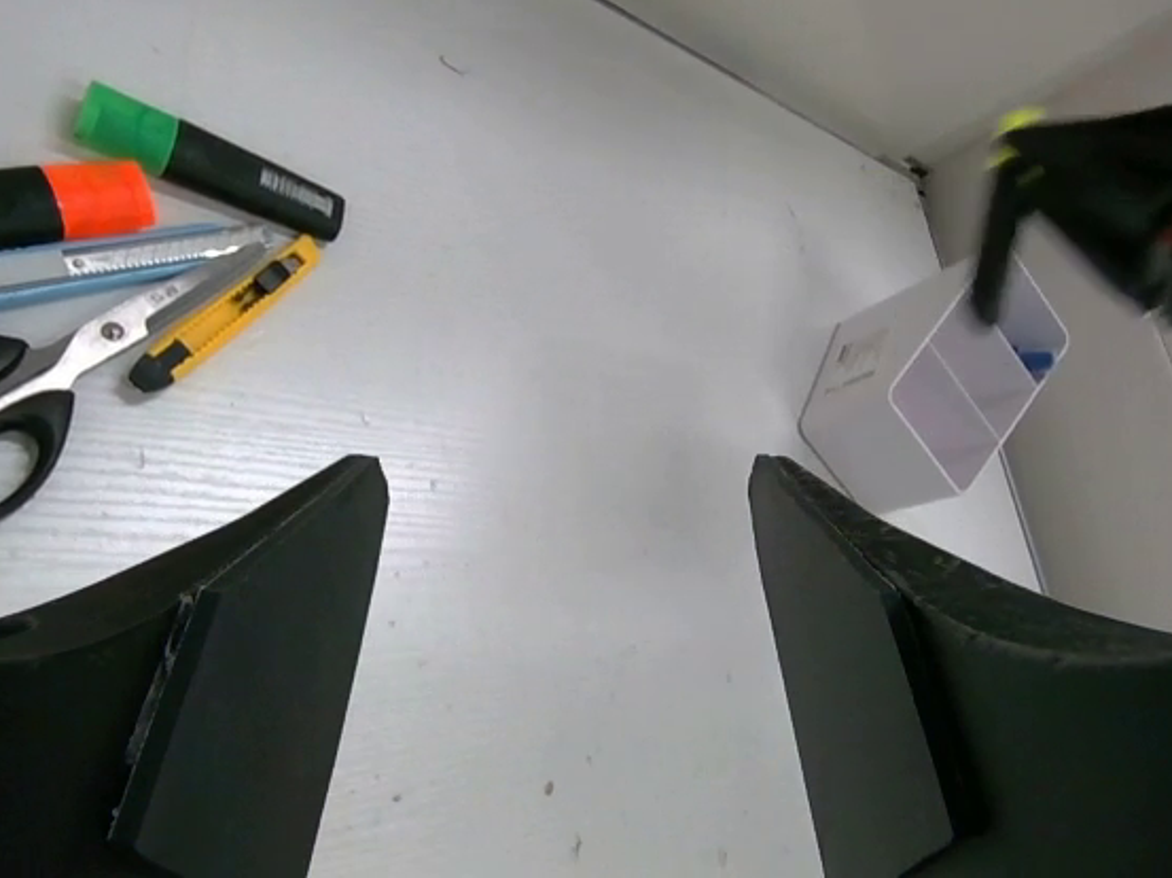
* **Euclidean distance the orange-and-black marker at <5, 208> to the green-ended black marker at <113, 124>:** 5.4 cm.
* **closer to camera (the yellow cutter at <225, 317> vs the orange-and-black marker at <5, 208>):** The orange-and-black marker.
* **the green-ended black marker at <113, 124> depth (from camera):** 30.6 cm.
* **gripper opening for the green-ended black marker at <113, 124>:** 2.3 cm.
